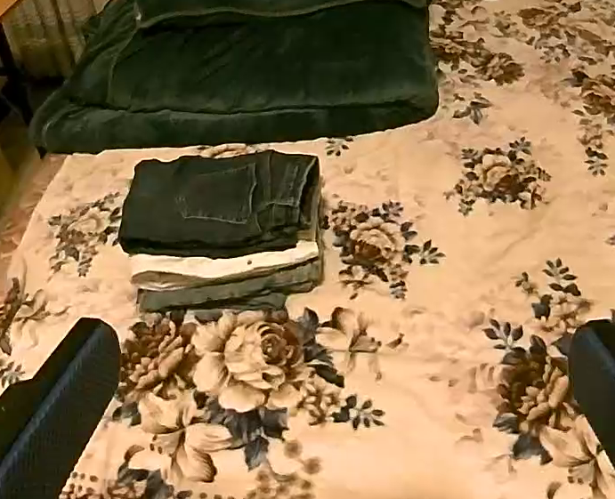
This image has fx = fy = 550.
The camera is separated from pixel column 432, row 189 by 42.4 inches.
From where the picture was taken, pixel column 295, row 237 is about 33.5 inches away.
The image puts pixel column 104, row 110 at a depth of 47.1 inches.
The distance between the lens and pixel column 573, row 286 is 35.6 inches.
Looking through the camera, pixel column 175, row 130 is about 46.7 inches away.
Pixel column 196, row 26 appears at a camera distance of 48.8 inches.
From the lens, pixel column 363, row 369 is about 33.0 inches away.
